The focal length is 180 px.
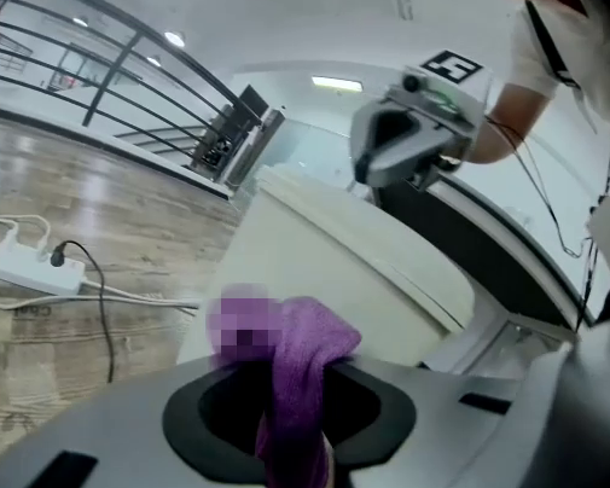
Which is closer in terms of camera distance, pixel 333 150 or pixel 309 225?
pixel 309 225

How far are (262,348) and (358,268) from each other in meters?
0.091

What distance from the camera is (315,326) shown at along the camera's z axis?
0.304 feet

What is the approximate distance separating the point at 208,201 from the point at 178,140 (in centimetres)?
206.4

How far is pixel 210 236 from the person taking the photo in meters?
0.905

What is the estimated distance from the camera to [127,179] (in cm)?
76.1

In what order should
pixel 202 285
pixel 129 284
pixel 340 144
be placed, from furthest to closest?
pixel 340 144 → pixel 202 285 → pixel 129 284

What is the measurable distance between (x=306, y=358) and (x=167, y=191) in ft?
4.613

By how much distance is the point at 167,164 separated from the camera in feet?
4.610

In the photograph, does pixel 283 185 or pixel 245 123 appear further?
pixel 245 123

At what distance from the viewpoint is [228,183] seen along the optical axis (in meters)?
2.141

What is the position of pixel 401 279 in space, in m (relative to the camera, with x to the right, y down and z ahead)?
(0.071, 0.025, 0.126)

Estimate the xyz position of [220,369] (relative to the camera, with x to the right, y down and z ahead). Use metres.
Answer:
(-0.037, 0.057, 0.067)

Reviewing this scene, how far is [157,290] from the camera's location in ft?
1.244

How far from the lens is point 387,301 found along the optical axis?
12.8 cm

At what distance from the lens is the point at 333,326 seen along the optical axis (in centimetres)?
9.4

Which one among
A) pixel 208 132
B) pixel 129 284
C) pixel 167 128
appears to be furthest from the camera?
pixel 208 132

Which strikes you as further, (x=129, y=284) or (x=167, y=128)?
(x=167, y=128)

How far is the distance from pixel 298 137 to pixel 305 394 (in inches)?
197.04

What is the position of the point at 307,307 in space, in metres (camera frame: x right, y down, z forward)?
(0.002, 0.036, 0.101)

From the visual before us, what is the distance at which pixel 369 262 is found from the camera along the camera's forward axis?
135 mm

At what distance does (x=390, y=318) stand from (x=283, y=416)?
0.322 feet

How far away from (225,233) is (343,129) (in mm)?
3957
